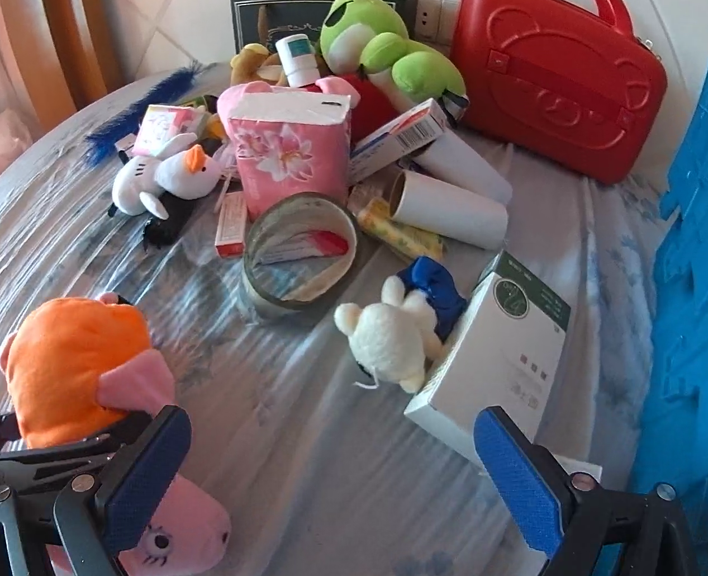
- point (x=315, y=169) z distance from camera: 9 in
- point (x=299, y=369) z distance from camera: 9 in
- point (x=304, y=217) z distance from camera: 10 in
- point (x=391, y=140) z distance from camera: 10 in
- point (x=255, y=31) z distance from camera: 17 in
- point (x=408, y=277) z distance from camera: 9 in
